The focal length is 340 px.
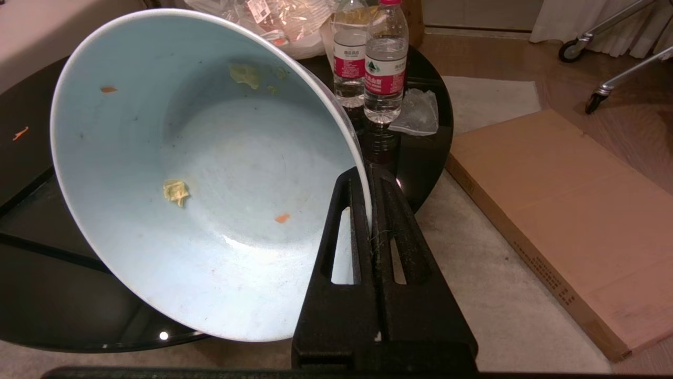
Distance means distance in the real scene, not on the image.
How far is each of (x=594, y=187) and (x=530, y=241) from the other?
29.8 centimetres

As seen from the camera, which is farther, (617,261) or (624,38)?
(624,38)

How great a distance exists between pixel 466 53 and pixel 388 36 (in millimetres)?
1371

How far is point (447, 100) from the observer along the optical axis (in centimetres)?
63.8

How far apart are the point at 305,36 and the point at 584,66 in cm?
146.3

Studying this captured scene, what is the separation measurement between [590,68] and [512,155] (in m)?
0.877

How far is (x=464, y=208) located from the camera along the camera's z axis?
100.2 centimetres

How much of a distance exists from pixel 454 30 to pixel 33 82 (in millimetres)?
1817

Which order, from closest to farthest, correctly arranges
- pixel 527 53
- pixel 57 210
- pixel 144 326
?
pixel 144 326 < pixel 57 210 < pixel 527 53

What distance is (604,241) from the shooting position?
0.831 meters

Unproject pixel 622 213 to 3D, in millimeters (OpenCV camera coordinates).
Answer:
(756, 58, 881)

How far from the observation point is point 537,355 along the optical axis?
723 mm

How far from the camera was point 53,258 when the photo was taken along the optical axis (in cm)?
42.6

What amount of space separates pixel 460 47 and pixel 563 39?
0.482 m

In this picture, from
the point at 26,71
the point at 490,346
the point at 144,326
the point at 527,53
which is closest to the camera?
the point at 144,326

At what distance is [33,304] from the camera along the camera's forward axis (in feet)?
1.274

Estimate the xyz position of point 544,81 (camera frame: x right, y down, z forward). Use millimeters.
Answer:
(910, -482, 1461)

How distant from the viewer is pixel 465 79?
149.9 centimetres

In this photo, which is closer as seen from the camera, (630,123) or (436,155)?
(436,155)

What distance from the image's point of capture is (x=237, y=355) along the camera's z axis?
760 mm

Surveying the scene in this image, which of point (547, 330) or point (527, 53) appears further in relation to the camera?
point (527, 53)

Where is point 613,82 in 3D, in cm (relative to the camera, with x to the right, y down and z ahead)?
(98.1, -38.8, 118.2)

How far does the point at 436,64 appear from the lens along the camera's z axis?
63.12 inches
